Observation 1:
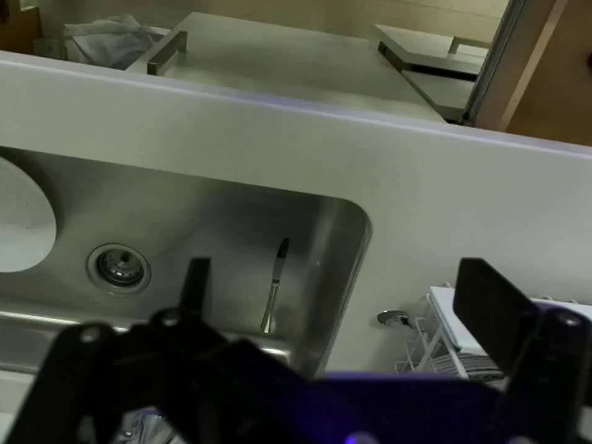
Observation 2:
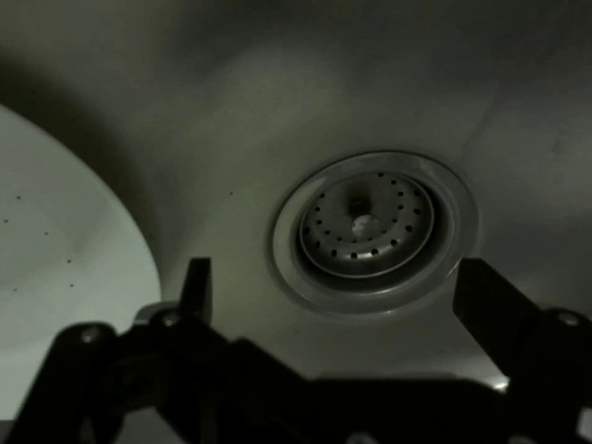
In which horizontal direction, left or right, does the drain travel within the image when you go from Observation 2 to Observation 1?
Left
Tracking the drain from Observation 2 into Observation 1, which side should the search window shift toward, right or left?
Left
